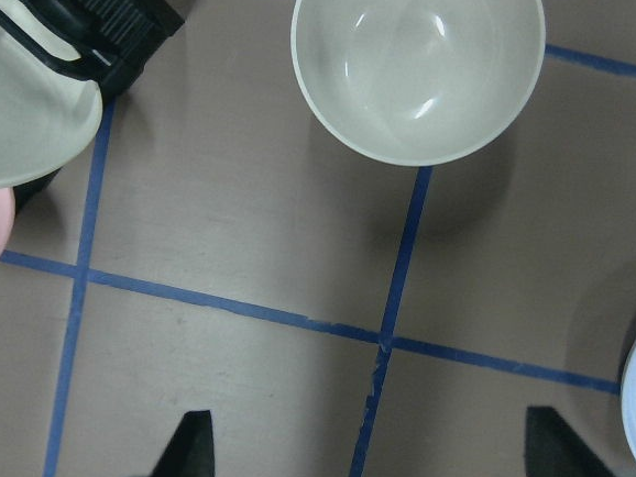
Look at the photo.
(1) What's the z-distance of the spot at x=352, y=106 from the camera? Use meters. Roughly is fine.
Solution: I'd estimate 0.36m.
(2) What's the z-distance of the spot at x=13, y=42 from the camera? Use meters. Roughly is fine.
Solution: I'd estimate 0.34m.
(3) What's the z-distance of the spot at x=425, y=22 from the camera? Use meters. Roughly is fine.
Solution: I'd estimate 0.36m.
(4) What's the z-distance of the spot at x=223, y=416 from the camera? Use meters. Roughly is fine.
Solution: I'd estimate 0.40m.
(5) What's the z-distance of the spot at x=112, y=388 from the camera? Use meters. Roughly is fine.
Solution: I'd estimate 0.40m.
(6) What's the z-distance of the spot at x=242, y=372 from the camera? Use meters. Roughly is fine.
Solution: I'd estimate 0.40m.
